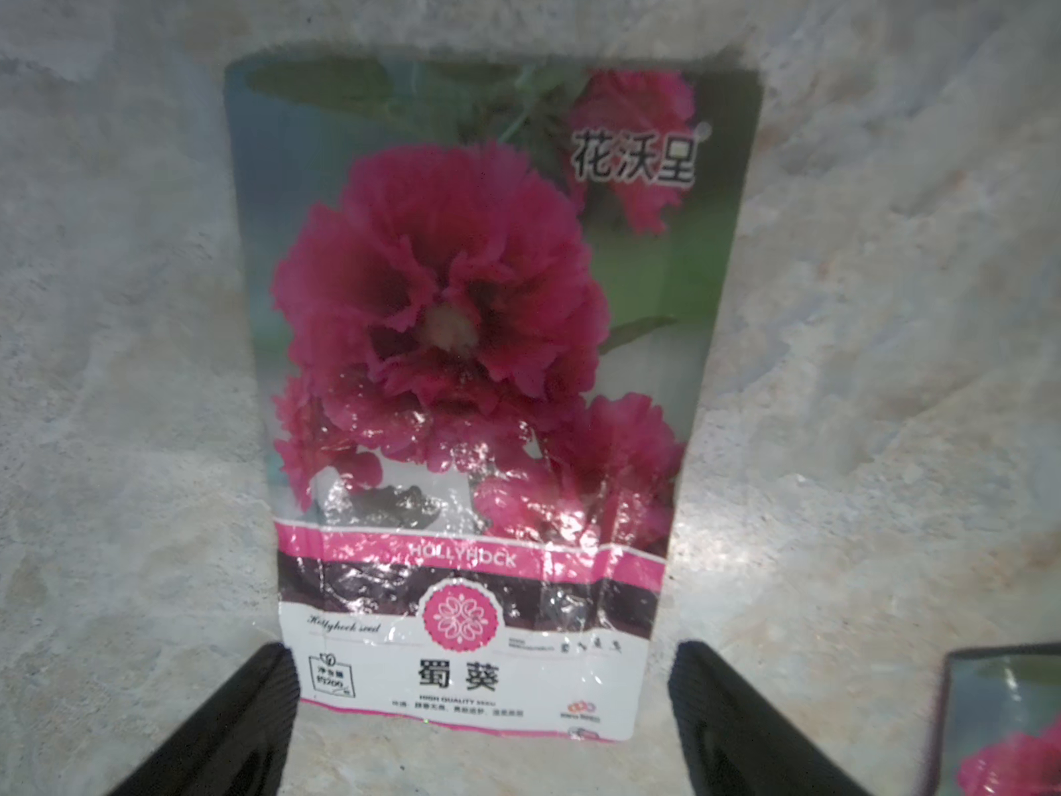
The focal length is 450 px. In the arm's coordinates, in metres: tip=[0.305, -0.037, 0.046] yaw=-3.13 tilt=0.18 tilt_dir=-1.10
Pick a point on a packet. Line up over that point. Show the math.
Packet: pixel (487, 219)
Going straight down, the gripper lands at: (491, 551)
Offset right in the picture ≈ -0.001 m
Offset up in the picture ≈ 0.084 m
Picture right, in the arm's axes = (cos(yaw), sin(yaw)) = (cos(-3.13), sin(-3.13)) = (-1.000, -0.012)
Picture up, in the arm's axes = (-sin(yaw), cos(yaw)) = (0.012, -1.000)
Move = offset right × picture right + offset up × picture up = -0.001 × (-1.000, -0.012) + 0.084 × (0.012, -1.000) = (0.002, -0.084) m
Goal = tip + move = (0.305, -0.037) + (0.002, -0.084) = (0.307, -0.121) m
Length of the move = √(0.002² + (-0.084)²) = 0.084 m
Already lined up (within 0.02 m)? 0.084 ≥ 0.02, so no
